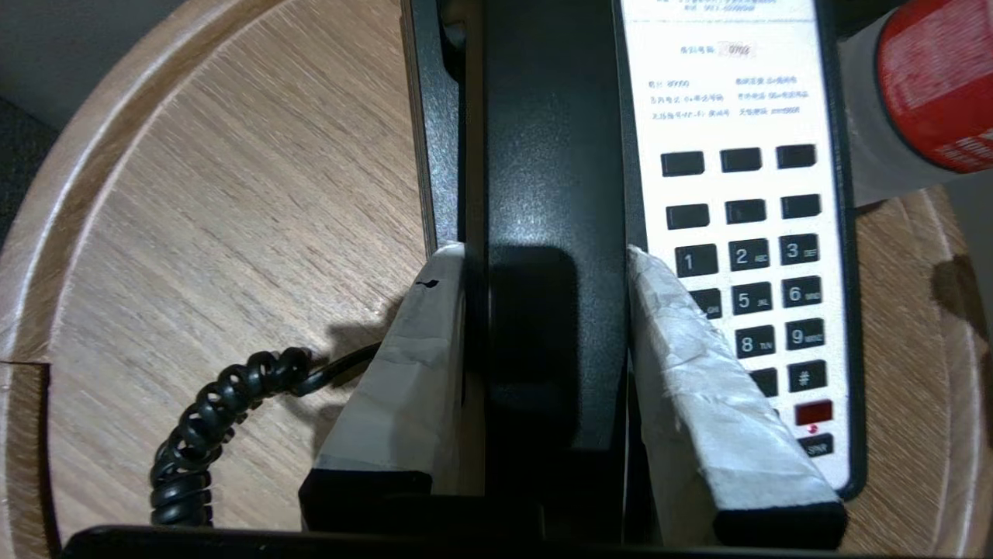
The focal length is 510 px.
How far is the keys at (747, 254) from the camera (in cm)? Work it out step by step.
Physical span ≈ 1.4 cm
Edge pixels: (730, 256), (768, 252)
Apparent span = √((768 - 730)² + (256 - 252)²) = 38 px
Distance = focal length × physical span / apparent span = 510 × 1.4 / 38 = 18.8 cm
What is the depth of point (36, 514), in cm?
16.3
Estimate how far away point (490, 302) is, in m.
0.097
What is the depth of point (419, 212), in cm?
19.9
